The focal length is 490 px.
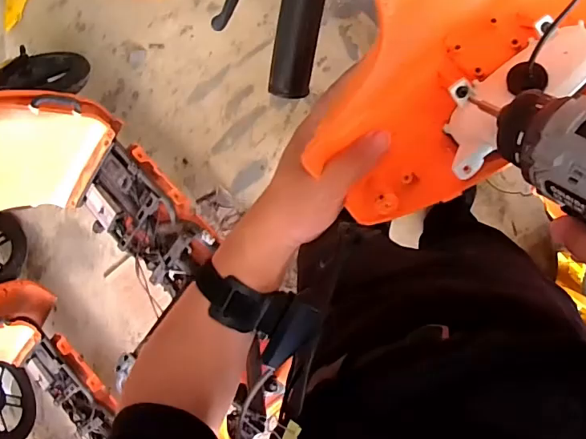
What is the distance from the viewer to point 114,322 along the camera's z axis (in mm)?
1522

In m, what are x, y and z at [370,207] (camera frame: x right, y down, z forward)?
(0.054, -0.008, 0.341)

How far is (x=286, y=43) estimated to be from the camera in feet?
1.240

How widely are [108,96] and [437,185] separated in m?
1.291

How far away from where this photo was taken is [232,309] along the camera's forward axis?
1.192 feet

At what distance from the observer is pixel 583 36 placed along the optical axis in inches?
11.21

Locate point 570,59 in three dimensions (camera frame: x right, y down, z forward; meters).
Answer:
(0.185, -0.110, 0.283)

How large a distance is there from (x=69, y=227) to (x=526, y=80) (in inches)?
59.22

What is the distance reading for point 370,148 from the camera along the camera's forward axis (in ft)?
1.126

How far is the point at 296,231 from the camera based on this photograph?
1.178ft

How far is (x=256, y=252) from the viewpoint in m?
0.360

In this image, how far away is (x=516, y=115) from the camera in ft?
0.820

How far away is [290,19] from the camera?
0.366 m

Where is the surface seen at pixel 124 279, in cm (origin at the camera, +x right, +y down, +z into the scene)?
(-53.8, 18.8, 148.5)
